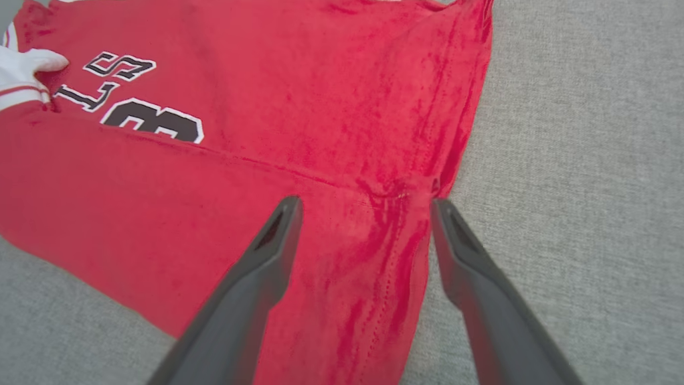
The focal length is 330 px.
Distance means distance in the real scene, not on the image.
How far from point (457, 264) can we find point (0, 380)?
9.71 inches

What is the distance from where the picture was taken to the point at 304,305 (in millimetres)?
145

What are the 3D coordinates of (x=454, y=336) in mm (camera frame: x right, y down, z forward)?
(44, 57, 131)

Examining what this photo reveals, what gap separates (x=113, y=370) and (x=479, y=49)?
9.94 inches

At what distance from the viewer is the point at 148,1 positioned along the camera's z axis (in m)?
0.282

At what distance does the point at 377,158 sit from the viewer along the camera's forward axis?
0.549ft

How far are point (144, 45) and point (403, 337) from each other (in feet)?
0.935

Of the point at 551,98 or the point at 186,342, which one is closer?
the point at 186,342

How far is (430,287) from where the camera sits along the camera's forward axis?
14.0cm

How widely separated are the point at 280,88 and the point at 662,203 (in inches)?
7.98

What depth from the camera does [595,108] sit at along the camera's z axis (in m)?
0.159

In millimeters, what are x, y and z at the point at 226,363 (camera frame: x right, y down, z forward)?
(-21, 31, 61)

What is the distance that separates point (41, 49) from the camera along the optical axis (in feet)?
0.878

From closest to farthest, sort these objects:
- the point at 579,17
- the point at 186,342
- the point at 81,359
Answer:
1. the point at 186,342
2. the point at 81,359
3. the point at 579,17

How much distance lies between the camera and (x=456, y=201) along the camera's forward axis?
0.153m

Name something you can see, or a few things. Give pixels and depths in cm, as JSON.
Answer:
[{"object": "garment", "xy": [294, 70], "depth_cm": 20.7}]

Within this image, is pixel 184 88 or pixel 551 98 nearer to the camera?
pixel 551 98

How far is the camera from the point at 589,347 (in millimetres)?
120
